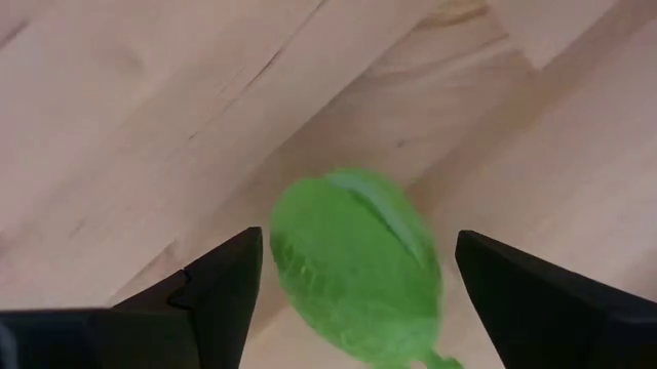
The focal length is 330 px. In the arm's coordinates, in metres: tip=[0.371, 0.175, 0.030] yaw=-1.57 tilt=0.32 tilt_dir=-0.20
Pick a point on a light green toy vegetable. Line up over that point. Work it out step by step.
Light green toy vegetable: pixel (354, 269)
Going straight down, the gripper lands at: (357, 244)
Offset right in the image ≈ -0.002 m
Offset up in the image ≈ -0.007 m
Image right, in the arm's axes = (cos(yaw), sin(yaw)) = (cos(-1.57), sin(-1.57)) = (0.001, -1.000)
Image up, in the arm's axes = (-sin(yaw), cos(yaw)) = (1.000, 0.001)
Move = offset right * image right + offset up * image up = -0.002 * (0.001, -1.000) + (-0.007) * (1.000, 0.001) = (-0.007, 0.002) m
Goal = tip + move = (0.371, 0.175) + (-0.007, 0.002) = (0.364, 0.177) m
Length of the move = sqrt((-0.007)^2 + 0.002^2) = 0.007 m
Lined up before the move (within 0.02 m)? 0.007 < 0.02, so yes
